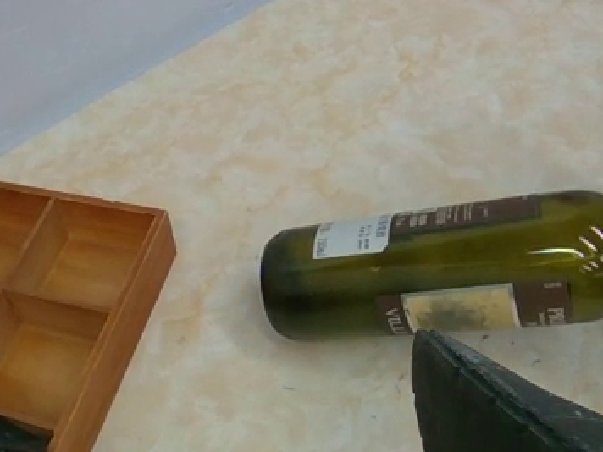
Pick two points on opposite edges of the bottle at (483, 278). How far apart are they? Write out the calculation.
True span ≈ 7.0 cm
Edges: (476, 204), (489, 328)
Span in the image = √((489 − 476)² + (328 − 204)²) = 125 px
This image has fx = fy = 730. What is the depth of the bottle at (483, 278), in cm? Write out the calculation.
Distance = focal length × true span / span in the image = 730 × 7.0 / 125 = 40.9 cm
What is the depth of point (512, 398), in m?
0.10
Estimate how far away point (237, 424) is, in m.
0.46
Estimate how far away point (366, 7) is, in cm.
71.9
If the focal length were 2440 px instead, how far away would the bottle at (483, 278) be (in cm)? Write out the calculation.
Distance = focal length × true span / span in the image = 2440 × 7.0 / 125 = 136.6 cm
